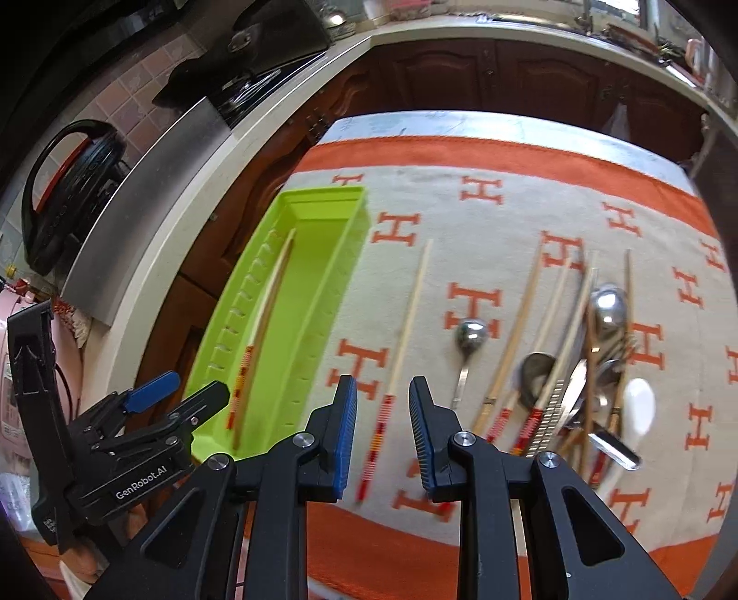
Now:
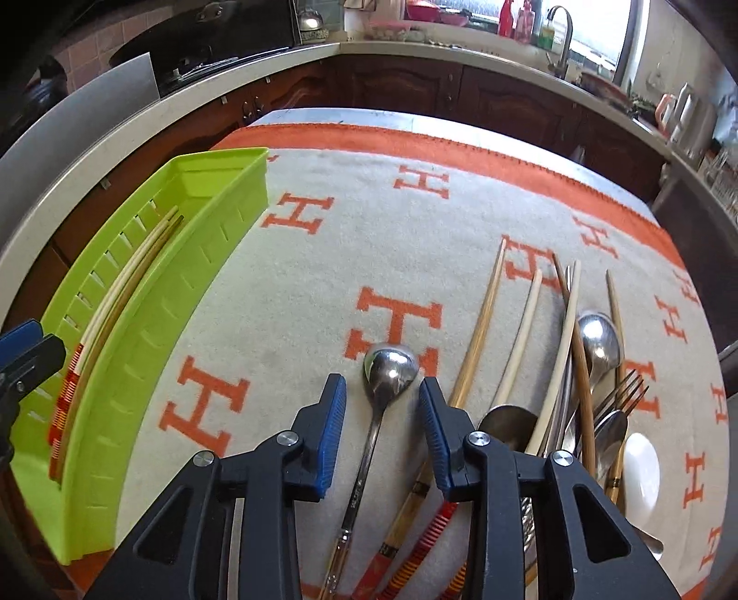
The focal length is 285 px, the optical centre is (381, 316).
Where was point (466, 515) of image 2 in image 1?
[516, 420]
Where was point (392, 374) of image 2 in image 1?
[472, 337]
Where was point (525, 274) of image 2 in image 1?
[558, 261]
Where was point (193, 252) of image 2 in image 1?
[336, 273]
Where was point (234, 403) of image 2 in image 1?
[380, 362]
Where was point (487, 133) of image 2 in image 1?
[529, 121]
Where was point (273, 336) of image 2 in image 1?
[399, 320]
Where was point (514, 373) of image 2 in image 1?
[545, 333]
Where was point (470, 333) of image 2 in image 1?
[519, 308]
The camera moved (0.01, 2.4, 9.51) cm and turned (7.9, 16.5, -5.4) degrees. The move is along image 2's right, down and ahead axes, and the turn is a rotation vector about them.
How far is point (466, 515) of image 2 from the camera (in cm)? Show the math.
Match in image 1: (516, 420)
Lens distortion: too large to triangulate
Depth ≈ 9.7 cm
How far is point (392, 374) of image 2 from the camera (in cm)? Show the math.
Match in image 1: (472, 337)
Lens distortion: small
With the camera's turn undone = (472, 337) rotated by (-7.9, -16.5, 5.4) degrees = (384, 380)
Disparity in x = 384 - 392 = -8 px, too small to triangulate
Depth ≈ 12.7 cm
